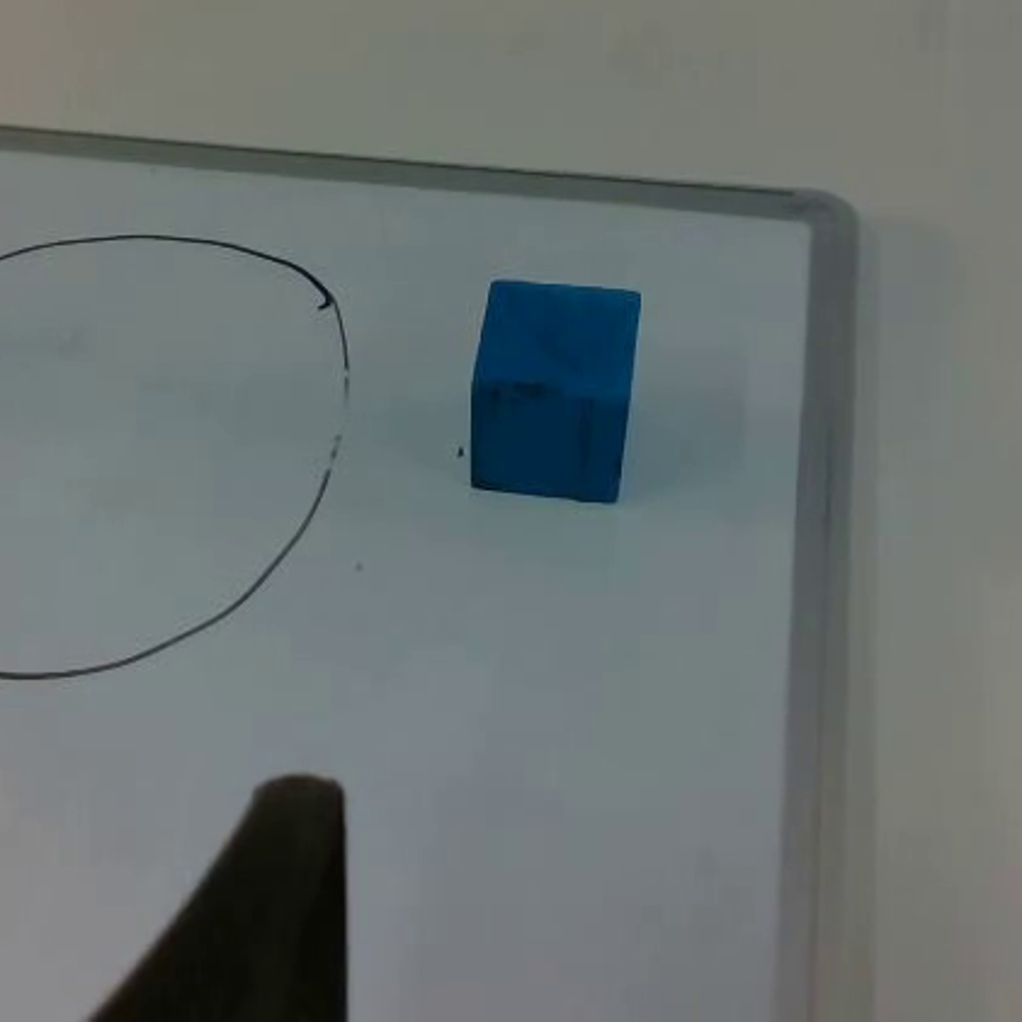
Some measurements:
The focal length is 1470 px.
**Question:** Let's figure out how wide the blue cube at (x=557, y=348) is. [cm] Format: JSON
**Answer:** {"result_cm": 4.6}

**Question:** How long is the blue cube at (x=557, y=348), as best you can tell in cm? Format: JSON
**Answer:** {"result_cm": 6.7}

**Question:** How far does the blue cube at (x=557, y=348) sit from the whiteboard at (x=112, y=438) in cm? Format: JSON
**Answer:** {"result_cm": 16.0}

